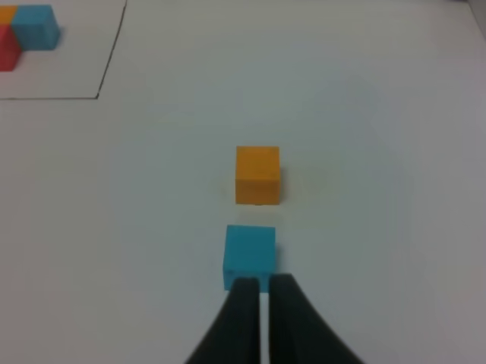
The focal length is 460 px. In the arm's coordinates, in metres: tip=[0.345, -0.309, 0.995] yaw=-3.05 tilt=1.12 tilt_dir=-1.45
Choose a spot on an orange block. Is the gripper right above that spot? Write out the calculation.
Orange block: pixel (257, 162)
Where the gripper would land: below the image
Error right in the image ≈ 0.009 m
Error up in the image ≈ 0.238 m
Image right, in the arm's axes = (cos(yaw), sin(yaw)) = (cos(-3.05), sin(-3.05)) = (-0.996, -0.091)
Image up, in the arm's axes = (-sin(yaw), cos(yaw)) = (0.091, -0.996)
Move = error right * image right + error up * image up = 0.009 * (-0.996, -0.091) + 0.238 * (0.091, -0.996) = (0.013, -0.238) m
New position = tip + move = (0.345, -0.309) + (0.013, -0.238) = (0.358, -0.547) m
Length of the move = sqrt(0.013^2 + (-0.238)^2) = 0.238 m
Lined up (within 0.02 m)? 0.238 >= 0.02, so no
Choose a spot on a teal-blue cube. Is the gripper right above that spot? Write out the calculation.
Teal-blue cube: pixel (250, 254)
Where the gripper would land: below the image
Error right in the image ≈ 0.000 m
Error up in the image ≈ 0.145 m
Image right, in the arm's axes = (cos(yaw), sin(yaw)) = (cos(-3.05), sin(-3.05)) = (-0.996, -0.091)
Image up, in the arm's axes = (-sin(yaw), cos(yaw)) = (0.091, -0.996)
Move = error right * image right + error up * image up = 0.000 * (-0.996, -0.091) + 0.145 * (0.091, -0.996) = (0.013, -0.144) m
New position = tip + move = (0.345, -0.309) + (0.013, -0.144) = (0.358, -0.453) m
Length of the move = sqrt(0.013^2 + (-0.144)^2) = 0.145 m
Lined up (within 0.02 m)? 0.145 >= 0.02, so no
